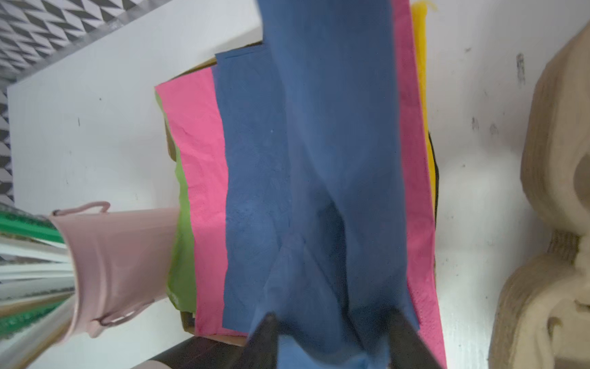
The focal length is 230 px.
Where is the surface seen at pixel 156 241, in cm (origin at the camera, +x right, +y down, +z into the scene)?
(-11.7, 4.5, 20.2)

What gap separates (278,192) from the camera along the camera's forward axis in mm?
164

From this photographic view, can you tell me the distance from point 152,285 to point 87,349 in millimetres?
293

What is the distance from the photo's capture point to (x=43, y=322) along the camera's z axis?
16.8 centimetres

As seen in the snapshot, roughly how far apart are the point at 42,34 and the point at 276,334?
52.9cm

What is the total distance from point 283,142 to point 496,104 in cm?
15.4

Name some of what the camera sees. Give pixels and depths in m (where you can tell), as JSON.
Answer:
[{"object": "navy napkin", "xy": [329, 160]}, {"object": "pink napkin", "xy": [203, 166], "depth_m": 0.194}]

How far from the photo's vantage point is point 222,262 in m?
0.188

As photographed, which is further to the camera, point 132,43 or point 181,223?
point 132,43

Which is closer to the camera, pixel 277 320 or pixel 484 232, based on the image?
pixel 277 320

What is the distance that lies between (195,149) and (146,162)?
16.7cm

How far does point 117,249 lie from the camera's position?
0.185 meters

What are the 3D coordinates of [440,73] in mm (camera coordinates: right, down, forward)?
(113, -80, 172)

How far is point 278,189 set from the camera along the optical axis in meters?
0.164

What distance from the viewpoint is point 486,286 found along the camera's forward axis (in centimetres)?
15.2

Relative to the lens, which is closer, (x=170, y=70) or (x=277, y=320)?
(x=277, y=320)

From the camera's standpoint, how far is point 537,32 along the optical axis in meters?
0.147

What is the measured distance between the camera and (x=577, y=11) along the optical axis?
0.138m
